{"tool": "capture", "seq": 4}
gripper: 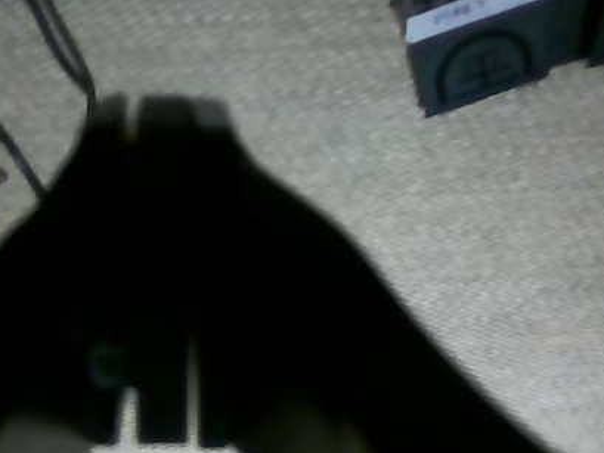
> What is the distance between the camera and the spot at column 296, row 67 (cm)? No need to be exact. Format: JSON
{"estimate_cm": 63}
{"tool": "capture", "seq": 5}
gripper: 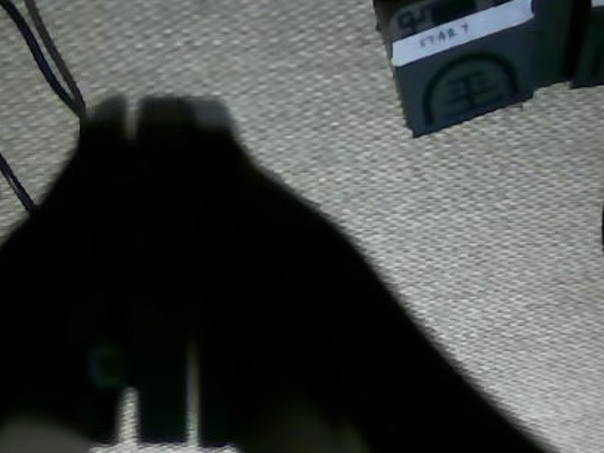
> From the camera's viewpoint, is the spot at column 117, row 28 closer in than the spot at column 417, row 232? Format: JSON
{"estimate": true}
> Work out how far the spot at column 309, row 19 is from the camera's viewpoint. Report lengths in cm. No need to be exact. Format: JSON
{"estimate_cm": 61}
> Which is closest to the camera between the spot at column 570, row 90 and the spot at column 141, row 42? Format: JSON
{"estimate": "spot at column 141, row 42"}
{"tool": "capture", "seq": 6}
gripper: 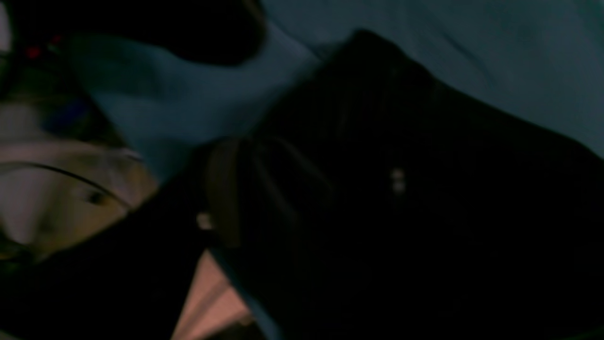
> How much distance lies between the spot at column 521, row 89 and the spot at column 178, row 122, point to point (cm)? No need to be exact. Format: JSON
{"estimate_cm": 26}
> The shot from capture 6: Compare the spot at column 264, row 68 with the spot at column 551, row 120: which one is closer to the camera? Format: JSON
{"estimate": "spot at column 551, row 120"}
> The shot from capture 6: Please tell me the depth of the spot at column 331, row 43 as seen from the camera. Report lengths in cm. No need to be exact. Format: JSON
{"estimate_cm": 21}
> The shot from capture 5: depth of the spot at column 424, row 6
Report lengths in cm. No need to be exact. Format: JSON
{"estimate_cm": 57}
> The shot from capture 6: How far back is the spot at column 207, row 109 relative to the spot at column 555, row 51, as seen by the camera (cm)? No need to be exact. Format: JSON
{"estimate_cm": 8}
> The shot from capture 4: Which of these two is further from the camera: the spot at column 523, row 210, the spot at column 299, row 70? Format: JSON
{"estimate": "spot at column 523, row 210"}
